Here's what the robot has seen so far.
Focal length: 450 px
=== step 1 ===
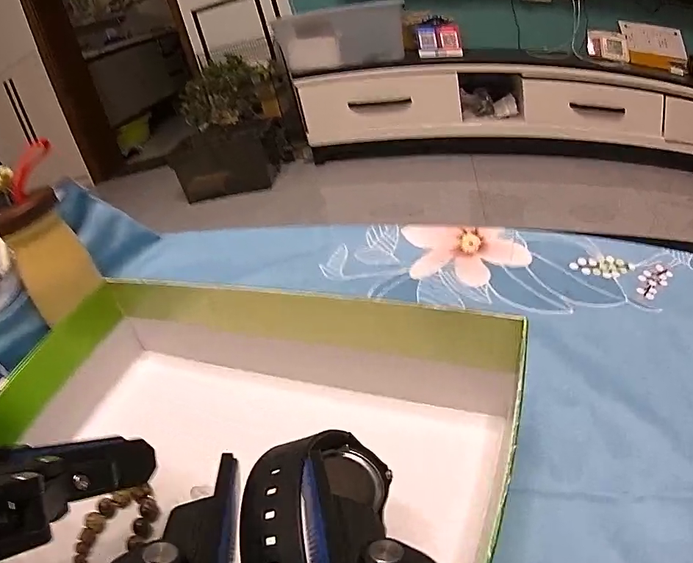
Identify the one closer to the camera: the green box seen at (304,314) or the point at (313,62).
the green box seen at (304,314)
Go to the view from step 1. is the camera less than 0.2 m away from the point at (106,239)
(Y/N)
N
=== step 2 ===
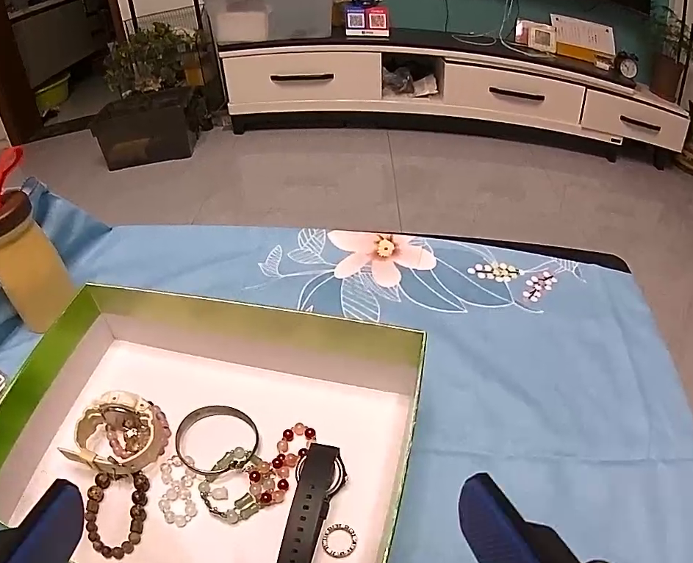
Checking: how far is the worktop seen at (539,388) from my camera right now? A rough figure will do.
0.3 m
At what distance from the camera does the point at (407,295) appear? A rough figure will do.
0.4 m
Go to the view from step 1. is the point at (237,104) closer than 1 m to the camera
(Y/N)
N
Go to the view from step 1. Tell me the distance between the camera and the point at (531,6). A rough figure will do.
1.5 m
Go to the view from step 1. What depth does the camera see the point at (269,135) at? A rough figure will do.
1.7 m
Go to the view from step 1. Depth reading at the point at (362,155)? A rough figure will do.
1.8 m
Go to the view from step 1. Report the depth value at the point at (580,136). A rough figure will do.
1.5 m
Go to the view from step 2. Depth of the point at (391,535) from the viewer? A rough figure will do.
0.2 m
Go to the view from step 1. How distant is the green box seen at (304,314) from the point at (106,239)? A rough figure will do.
0.3 m
